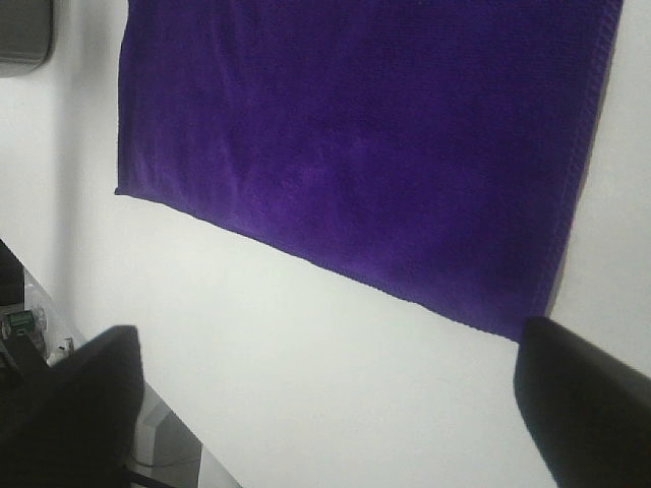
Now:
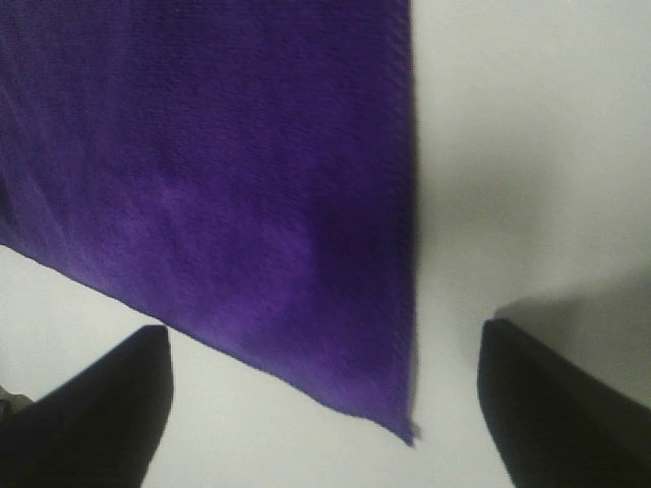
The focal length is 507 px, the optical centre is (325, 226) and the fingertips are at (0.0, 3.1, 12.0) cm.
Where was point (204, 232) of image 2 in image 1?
[380, 176]
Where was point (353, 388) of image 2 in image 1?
[495, 301]
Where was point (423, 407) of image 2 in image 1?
[559, 313]
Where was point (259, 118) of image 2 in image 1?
[466, 80]
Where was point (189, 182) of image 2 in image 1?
[382, 134]
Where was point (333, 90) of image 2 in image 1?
[543, 56]
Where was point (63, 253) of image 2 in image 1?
[227, 204]
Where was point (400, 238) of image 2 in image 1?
[574, 166]
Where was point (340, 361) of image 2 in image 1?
[489, 276]
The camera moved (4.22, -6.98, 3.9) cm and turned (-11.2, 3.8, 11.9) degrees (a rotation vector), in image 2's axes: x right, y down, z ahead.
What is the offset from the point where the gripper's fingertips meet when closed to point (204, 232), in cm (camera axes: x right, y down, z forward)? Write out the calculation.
Match in image 1: (380, 176)
Lens distortion: small
Corrected for the turn = (380, 176) rotated by (11.2, -3.8, -11.9) degrees = (325, 66)
Parallax in y = 66 − 232 = -166 px
Pixels from centre = 66 − 226 = -160 px
Depth = (focal length × move down − pixels from centre × move ahead) / parallax = (507 × (-6.98) − (-160) × 3.9) / (-166) = (-3538.86 − (-624)) / (-166) = -2914.86 / (-166) = 17.6 cm
Right of the camera = (x − centre x) × depth / focal length = (204 − 325) × 17.6 / 507 = -4.2 cm
Down from the camera = (y − centre y) × depth / focal length = (232 − 226) × 17.6 / 507 = 0.2 cm
Offset = (right, down, depth) − fingertips = (-4.2, 0.2, 17.6) − (0.0, 3.1, 12.0) = (-4.2, -2.9, 5.6) cm
Is that point where the fingertips would close? no
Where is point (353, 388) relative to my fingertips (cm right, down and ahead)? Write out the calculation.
Match in image 1: (495, 301)
Lens distortion: small
Corrected for the turn = (495, 301) rotated by (11.2, -3.8, -11.9) degrees = (459, 169)
Parallax in y = 169 − 388 = -219 px
Pixels from centre = 169 − 226 = -57 px
Depth = (focal length × move down − pixels from centre × move ahead) / parallax = (507 × (-6.98) − (-57) × 3.9) / (-219) = (-3538.86 − (-222.3)) / (-219) = -3316.56 / (-219) = 15.1 cm
Right of the camera = (x − centre x) × depth / focal length = (353 − 325) × 15.1 / 507 = 0.8 cm
Down from the camera = (y − centre y) × depth / focal length = (388 − 226) × 15.1 / 507 = 4.8 cm
Offset = (right, down, depth) − fingertips = (0.8, 4.8, 15.1) − (0.0, 3.1, 12.0) = (0.8, 1.7, 3.1) cm
Is that point where the fingertips would close? no
